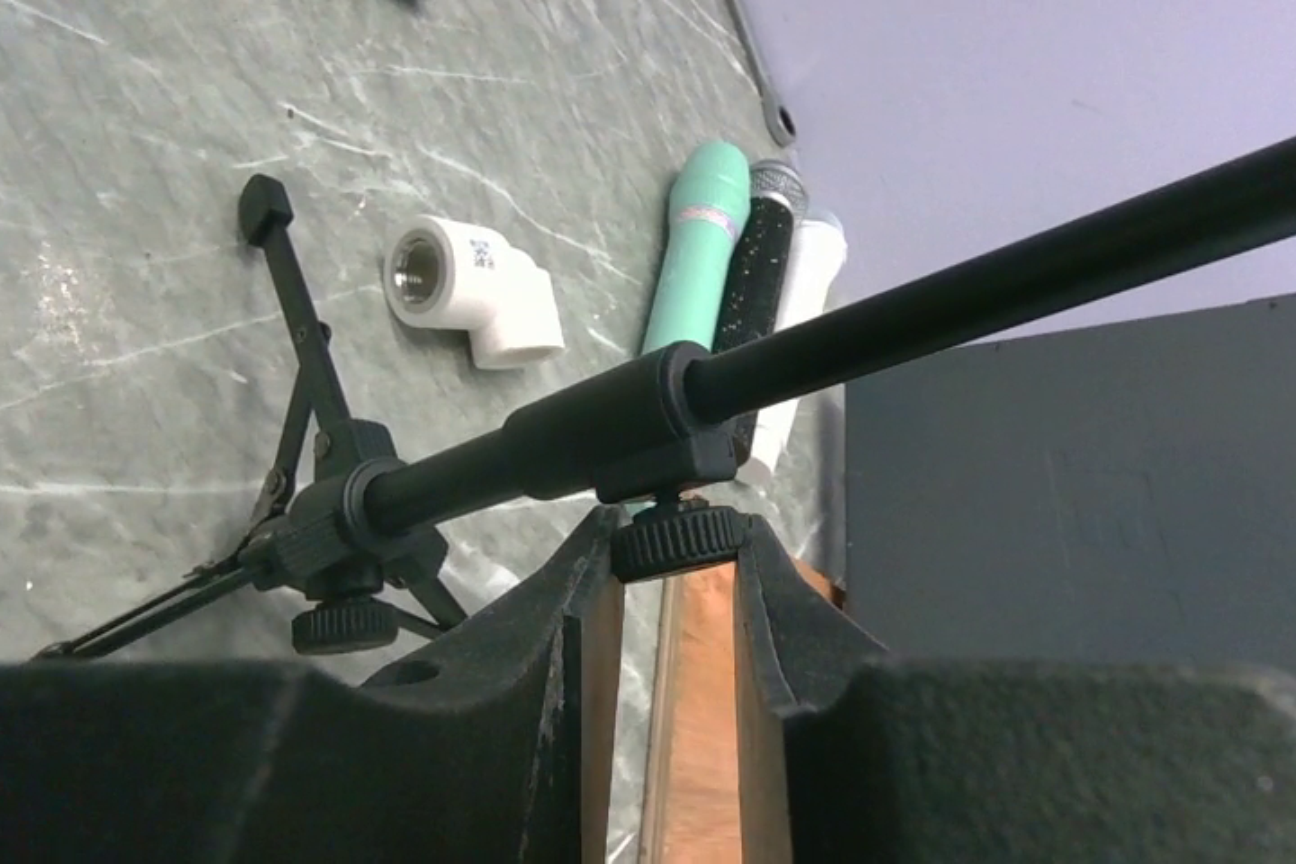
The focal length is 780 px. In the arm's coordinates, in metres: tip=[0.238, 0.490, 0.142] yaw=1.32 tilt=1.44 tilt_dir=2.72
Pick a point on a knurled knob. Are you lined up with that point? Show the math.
Knurled knob: at (679, 537)
Where the gripper would land if lowered vertically: (316, 629)
Offset right in the image ≈ -0.016 m, after correcting for the viewing angle (in raw pixels, the point is right of the landing spot)
Offset up in the image ≈ -0.010 m, after correcting for the viewing angle (in raw pixels, the point is above the landing spot)
Image right, in the arm's axes = (cos(yaw), sin(yaw)) = (cos(1.32), sin(1.32)) = (0.248, 0.969)
Image up, in the arm's axes = (-sin(yaw), cos(yaw)) = (-0.969, 0.248)
Move = offset right × image right + offset up × image up = -0.016 × (0.248, 0.969) + (-0.010) × (-0.969, 0.248) = (0.006, -0.018) m
New position = tip + move = (0.238, 0.490) + (0.006, -0.018) = (0.244, 0.472) m
Length of the move = √(0.006² + (-0.018)²) = 0.019 m
Lined up (within 0.02 m)? 0.019 < 0.02, so yes
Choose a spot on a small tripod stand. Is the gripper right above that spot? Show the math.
Small tripod stand: at (319, 522)
Where the gripper would land if lowered vertically: (316, 629)
Offset right in the image ≈ -0.035 m
Offset up in the image ≈ 0.007 m
Image right, in the arm's axes = (cos(yaw), sin(yaw)) = (cos(1.32), sin(1.32)) = (0.248, 0.969)
Image up, in the arm's axes = (-sin(yaw), cos(yaw)) = (-0.969, 0.248)
Move = offset right × image right + offset up × image up = -0.035 × (0.248, 0.969) + 0.007 × (-0.969, 0.248) = (-0.015, -0.032) m
New position = tip + move = (0.238, 0.490) + (-0.015, -0.032) = (0.223, 0.458) m
Length of the move = √((-0.015)² + (-0.032)²) = 0.035 m
Lined up (within 0.02 m)? 0.035 ≥ 0.02, so no
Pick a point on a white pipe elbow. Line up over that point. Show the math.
White pipe elbow: at (474, 290)
Where the gripper would land if lowered vertically: (316, 629)
Offset right in the image ≈ 0.009 m
Offset up in the image ≈ 0.111 m
Image right, in the arm's axes = (cos(yaw), sin(yaw)) = (cos(1.32), sin(1.32)) = (0.248, 0.969)
Image up, in the arm's axes = (-sin(yaw), cos(yaw)) = (-0.969, 0.248)
Move = offset right × image right + offset up × image up = 0.009 × (0.248, 0.969) + 0.111 × (-0.969, 0.248) = (-0.105, 0.036) m
New position = tip + move = (0.238, 0.490) + (-0.105, 0.036) = (0.133, 0.526) m
Length of the move = √((-0.105)² + 0.036²) = 0.111 m
Lined up to begin with (within 0.02 m)? 0.111 ≥ 0.02, so no
